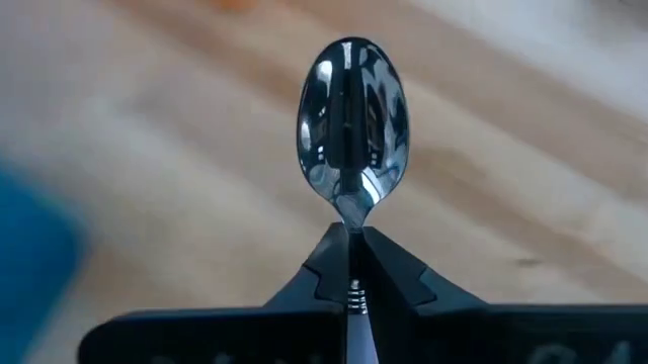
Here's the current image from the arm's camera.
**Looking at this photo, what's the depth of point column 401, row 188? Roughly is fine.**
~16 cm.

**What is the depth value of point column 604, row 115? Roughly is fine.**
~15 cm.

**Estimate the distance from the camera to point column 225, row 70. Roughly is fine.**
~16 cm.

